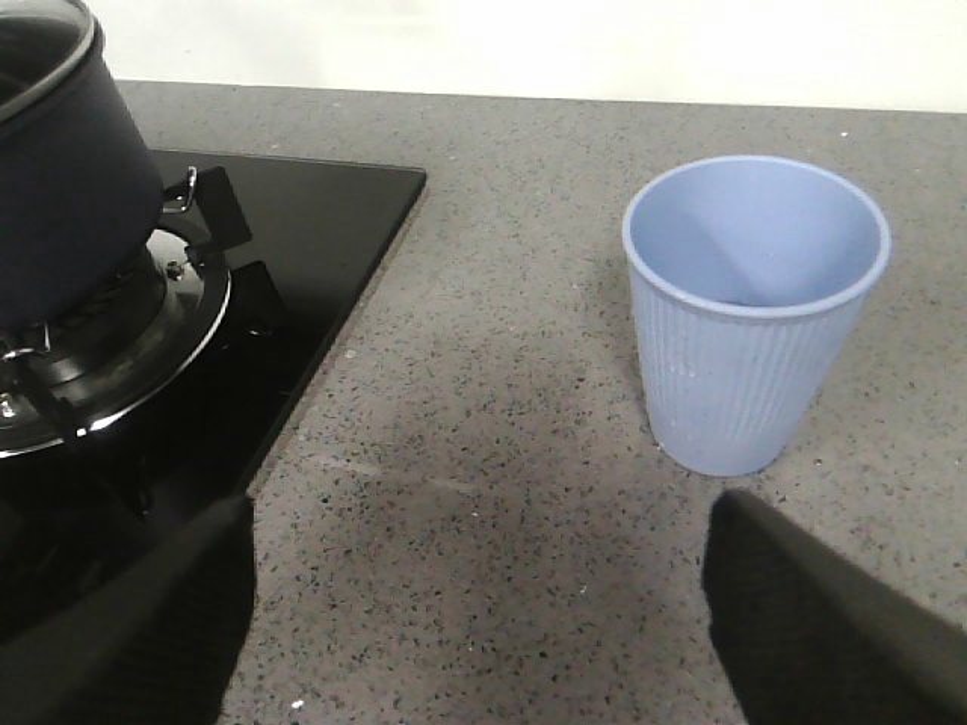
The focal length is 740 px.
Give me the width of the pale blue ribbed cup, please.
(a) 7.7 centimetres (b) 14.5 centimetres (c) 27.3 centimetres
(a) 7.7 centimetres
